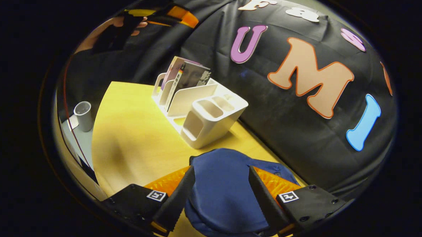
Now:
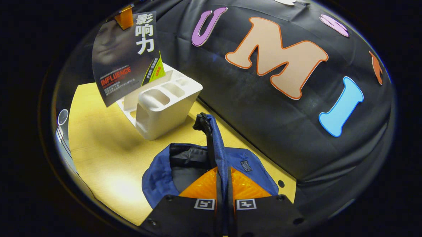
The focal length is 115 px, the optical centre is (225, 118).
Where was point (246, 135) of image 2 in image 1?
[279, 152]
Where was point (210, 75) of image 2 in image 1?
[250, 92]
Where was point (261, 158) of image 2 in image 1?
[292, 173]
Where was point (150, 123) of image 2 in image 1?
[202, 131]
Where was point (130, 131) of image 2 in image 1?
[175, 137]
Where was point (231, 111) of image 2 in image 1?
[269, 128]
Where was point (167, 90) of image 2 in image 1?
[216, 102]
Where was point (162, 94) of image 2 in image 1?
[215, 106]
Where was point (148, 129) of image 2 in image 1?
[198, 137]
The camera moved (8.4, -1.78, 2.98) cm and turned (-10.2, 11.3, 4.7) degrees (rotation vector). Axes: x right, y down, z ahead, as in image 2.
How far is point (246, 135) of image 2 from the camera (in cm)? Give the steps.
Same point in image 1: (279, 152)
Lens distortion: too large to triangulate
Depth by eye ≈ 59.4 cm
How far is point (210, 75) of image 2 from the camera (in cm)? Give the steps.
Same point in image 1: (250, 92)
Lens distortion: too large to triangulate
Depth by eye ≈ 53.1 cm
